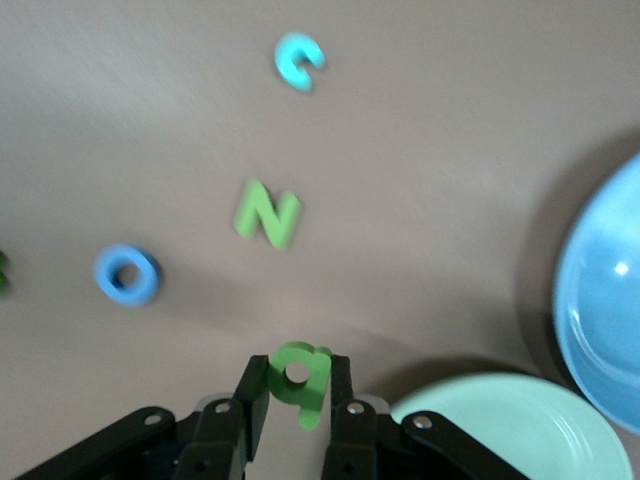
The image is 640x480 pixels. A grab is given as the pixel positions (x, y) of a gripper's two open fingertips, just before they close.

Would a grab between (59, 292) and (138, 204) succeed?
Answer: No

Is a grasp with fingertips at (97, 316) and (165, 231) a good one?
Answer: Yes

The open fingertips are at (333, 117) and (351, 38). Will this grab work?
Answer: No

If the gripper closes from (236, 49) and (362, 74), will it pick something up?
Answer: Yes

